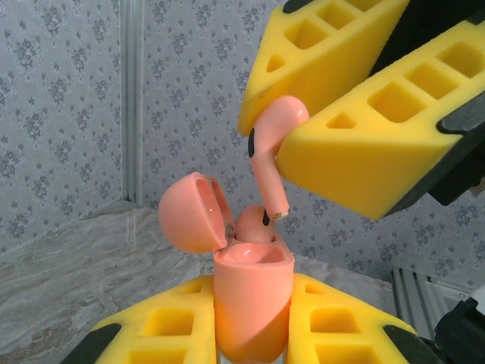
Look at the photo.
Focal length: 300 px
**Question:** Judge whether the earbud near <272, 151> lies more than 4 centimetres away from the camera. Write 1 for yes and 0 for no.
**Answer:** 1

**Question:** Judge whether the point at <220, 143> lies more than 60 centimetres away from the camera. Write 1 for yes and 0 for no.
**Answer:** 1

**Question:** Judge whether the point at <257, 322> lies more than 5 centimetres away from the camera. Write 1 for yes and 0 for no.
**Answer:** 1

**Question:** Judge whether the case near <252, 304> lies more than 4 centimetres away from the camera. Write 1 for yes and 0 for no.
**Answer:** 1

**Question:** Judge whether the point at <281, 41> lies more than 4 centimetres away from the camera. Write 1 for yes and 0 for no.
**Answer:** 1

**Question:** Judge whether the point at <69, 316> lies more than 90 centimetres away from the camera. Write 1 for yes and 0 for no.
**Answer:** 0

**Question:** which is deeper the point at <376, 317> or the point at <84, 286>
Reply in plain English.
**Answer:** Between the point at <376, 317> and the point at <84, 286>, the one lying at greater depth is the point at <84, 286>.

